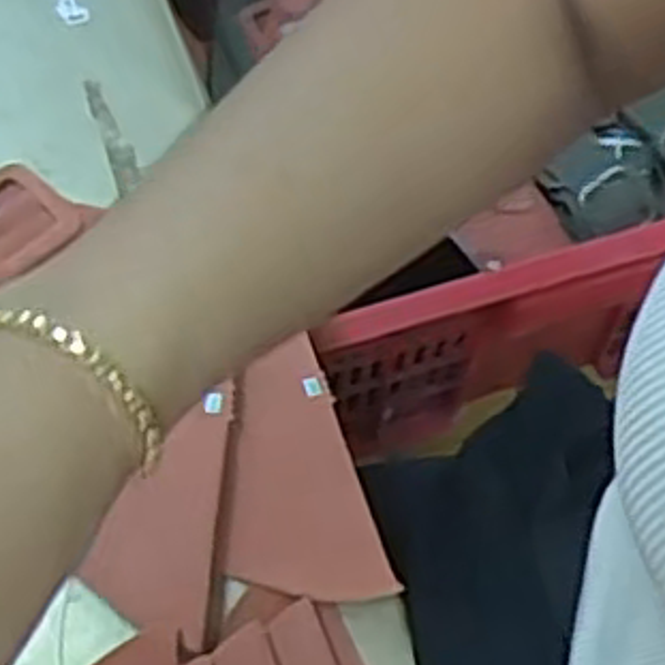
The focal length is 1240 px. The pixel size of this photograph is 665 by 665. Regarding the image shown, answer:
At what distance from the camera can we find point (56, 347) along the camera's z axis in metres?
0.25

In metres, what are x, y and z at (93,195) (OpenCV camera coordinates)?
(-0.097, -0.055, 0.505)

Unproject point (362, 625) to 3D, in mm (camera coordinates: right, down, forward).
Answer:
(11, 105, 439)

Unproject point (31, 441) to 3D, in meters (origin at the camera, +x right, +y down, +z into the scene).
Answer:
(-0.057, 0.021, 0.232)

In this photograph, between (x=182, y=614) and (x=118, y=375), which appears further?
(x=182, y=614)

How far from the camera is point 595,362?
0.89 metres

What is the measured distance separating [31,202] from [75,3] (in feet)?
0.40

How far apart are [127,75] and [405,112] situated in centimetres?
25.7

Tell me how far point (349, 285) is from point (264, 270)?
0.111 feet

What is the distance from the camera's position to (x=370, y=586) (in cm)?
43.0

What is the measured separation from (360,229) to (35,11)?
0.30 m

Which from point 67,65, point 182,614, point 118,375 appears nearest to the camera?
point 118,375

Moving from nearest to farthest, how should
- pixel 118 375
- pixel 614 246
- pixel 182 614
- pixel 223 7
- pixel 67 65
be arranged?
pixel 118 375, pixel 182 614, pixel 67 65, pixel 614 246, pixel 223 7

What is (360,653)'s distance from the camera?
42.9 cm

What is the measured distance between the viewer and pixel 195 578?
0.42 metres

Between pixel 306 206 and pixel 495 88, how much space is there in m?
0.06

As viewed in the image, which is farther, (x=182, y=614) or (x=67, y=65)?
(x=67, y=65)

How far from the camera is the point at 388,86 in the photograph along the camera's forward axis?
0.32 metres

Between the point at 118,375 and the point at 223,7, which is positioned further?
the point at 223,7

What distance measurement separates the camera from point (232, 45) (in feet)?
2.68

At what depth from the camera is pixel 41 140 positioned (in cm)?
51.8

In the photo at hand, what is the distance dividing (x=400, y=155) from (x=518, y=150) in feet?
0.12

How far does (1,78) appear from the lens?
537 mm
